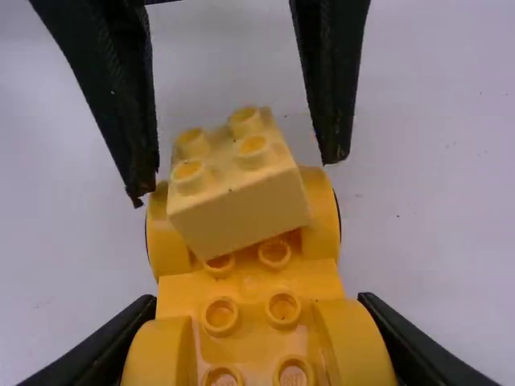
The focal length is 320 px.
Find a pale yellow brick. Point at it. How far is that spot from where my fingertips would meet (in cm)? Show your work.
Where the fingertips would meet: at (260, 312), depth ≈ 9.5 cm
Pale yellow brick: at (241, 210), depth ≈ 7.8 cm
Forward = object depth − fingertip depth = 7.8 − 9.5 = -1.7 cm
Right of the fingertips ≈ -0.5 cm
Down from the fingertips ≈ -3.1 cm
Straight-line distance = √(forward² + right² + down²) = √((-1.7)² + (-0.5)² + (-3.1)²) = 3.6 cm
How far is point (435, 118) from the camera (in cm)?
16.1
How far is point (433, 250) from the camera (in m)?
0.113
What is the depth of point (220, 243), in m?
0.083
